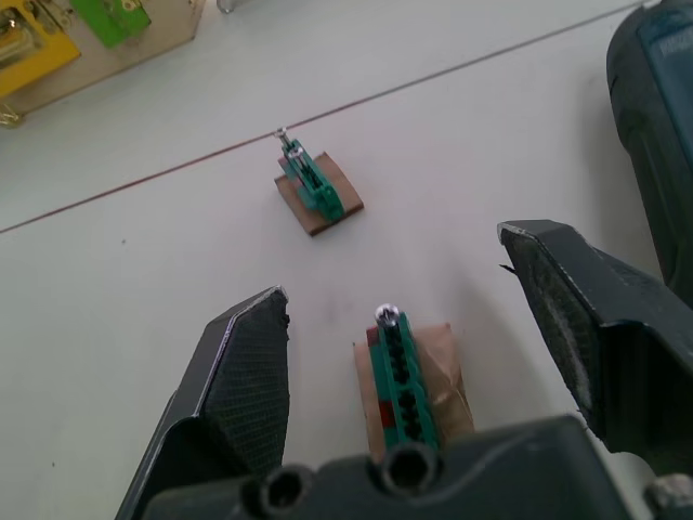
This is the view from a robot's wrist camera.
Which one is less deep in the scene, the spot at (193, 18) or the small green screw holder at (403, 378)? Pretty sure it's the small green screw holder at (403, 378).
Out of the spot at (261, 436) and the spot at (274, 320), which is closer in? Should be the spot at (261, 436).
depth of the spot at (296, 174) Somewhere near 0.162 m.
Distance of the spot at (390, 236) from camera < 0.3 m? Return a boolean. true
